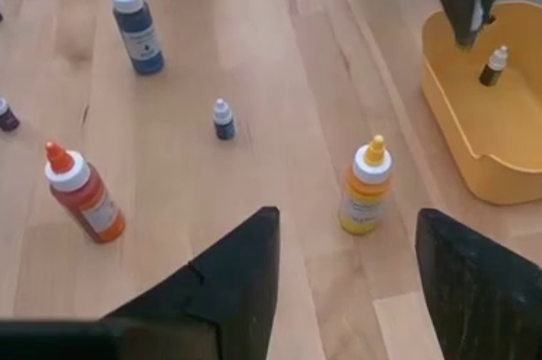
Question: What's the along-axis gap between the gripper tips and the bin at x=535, y=118?
Answer: Around 37.2 cm

Question: Should you shift left or right to be lined up with the bin at x=535, y=118?
Answer: Right

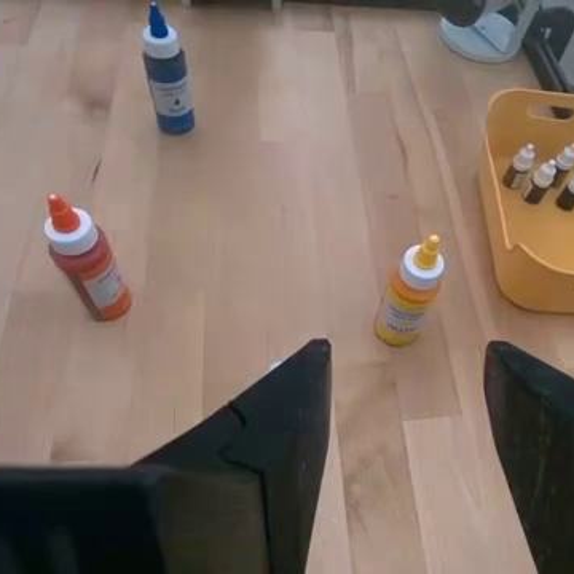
Question: What's the along-axis gap between the gripper tips and the orange-capped bottle at x=96, y=275?
Answer: Around 22.2 cm

Question: Should you shift left or right to be lined up with the orange-capped bottle at x=96, y=275?
Answer: Left

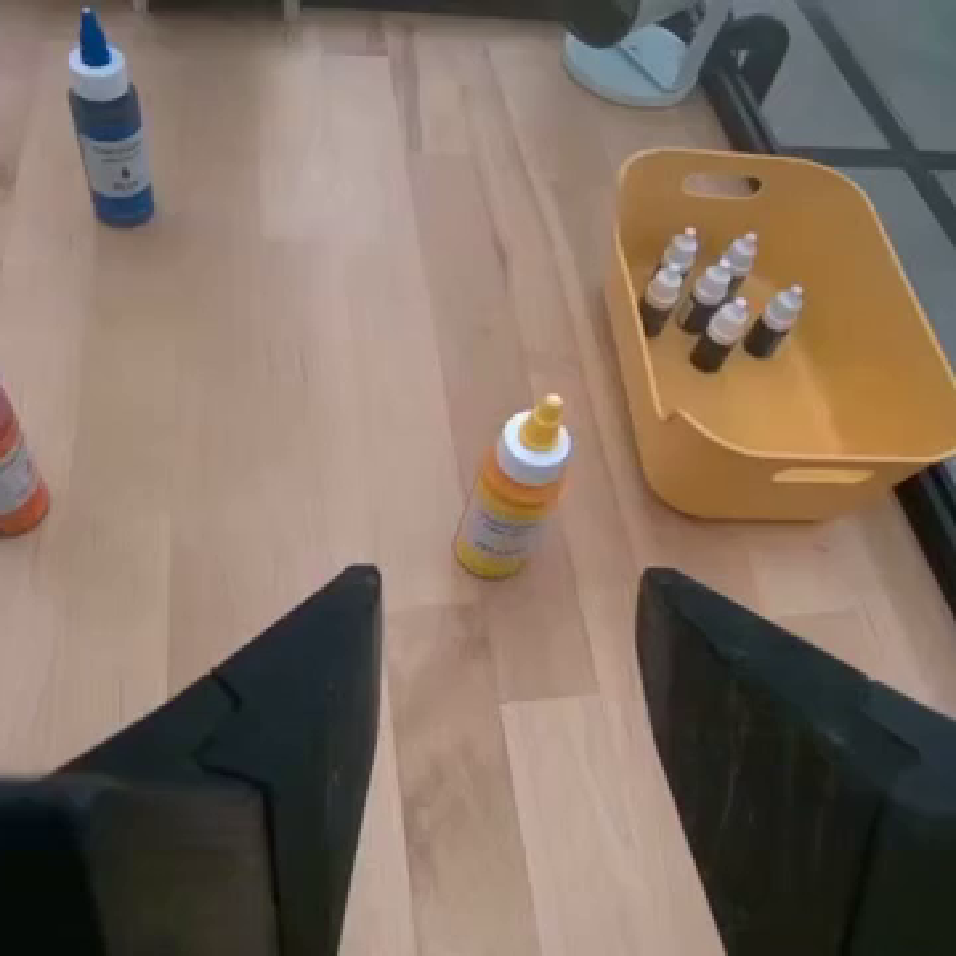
Question: What's the along-axis gap between the gripper tips and the yellow bin at x=856, y=399?
Answer: Around 35.3 cm

Question: Should you shift left or right to be lined up with the yellow bin at x=856, y=399?
Answer: Right

